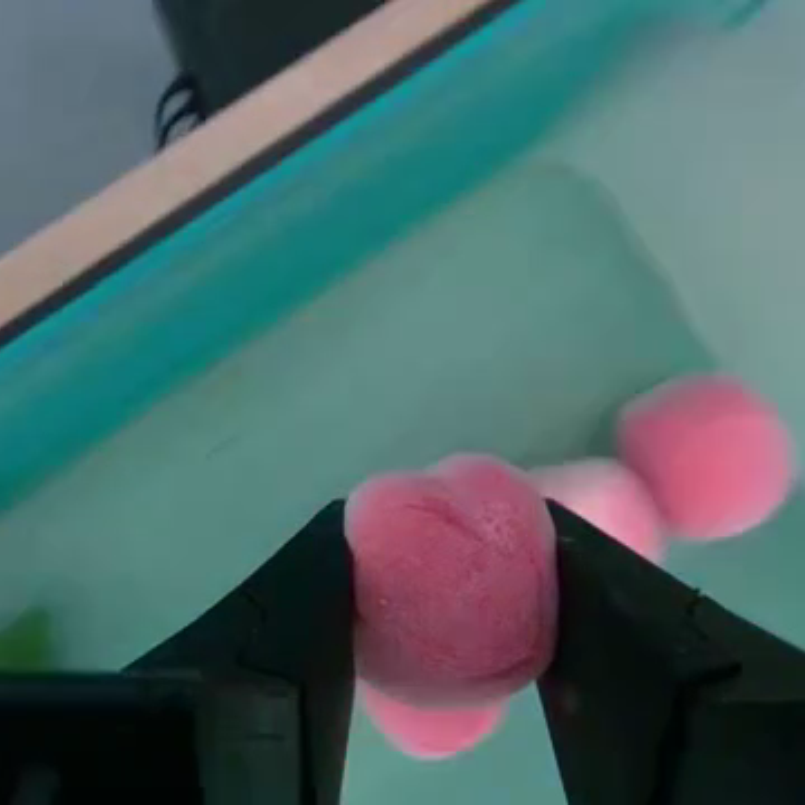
(1) Set the gripper width for the small round pink fruit @ (703, 439): how wide is it?
a) 1.7 cm
b) 2.7 cm
Solution: b
(2) From this vantage point, how far off is the small round pink fruit @ (703, 439)?
a) 13.5 cm
b) 27.0 cm
Solution: a
